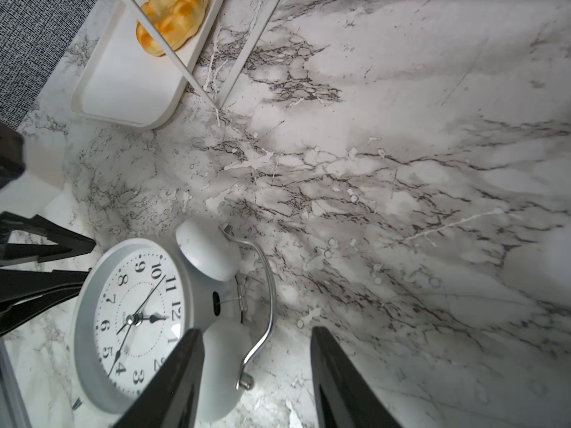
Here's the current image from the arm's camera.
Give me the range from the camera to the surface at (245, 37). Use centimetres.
25.6 centimetres from the camera.
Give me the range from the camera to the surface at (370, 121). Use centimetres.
18.9 centimetres from the camera.
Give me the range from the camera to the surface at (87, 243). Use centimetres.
20.1 centimetres from the camera.
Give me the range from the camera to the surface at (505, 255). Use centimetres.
14.7 centimetres from the camera.
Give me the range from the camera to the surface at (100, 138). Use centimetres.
29.5 centimetres from the camera.
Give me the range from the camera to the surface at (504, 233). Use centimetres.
14.9 centimetres from the camera.
